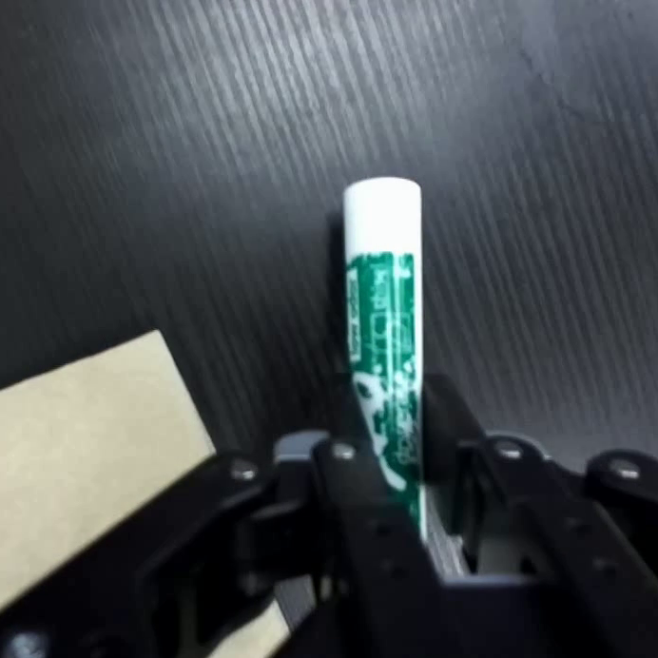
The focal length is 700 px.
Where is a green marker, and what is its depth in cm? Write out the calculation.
Pixel: (383, 305)
Edge pixels: (348, 360), (422, 358)
Size in the image = √((422 - 348)² + (360 - 358)²) = 74 px
Real size ≈ 1.7 cm
Depth = focal length × real size / size in the image = 700 × 1.7 / 74 = 16.1 cm
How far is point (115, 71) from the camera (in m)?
0.181
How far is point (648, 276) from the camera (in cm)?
19.1
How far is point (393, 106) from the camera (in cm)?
18.3
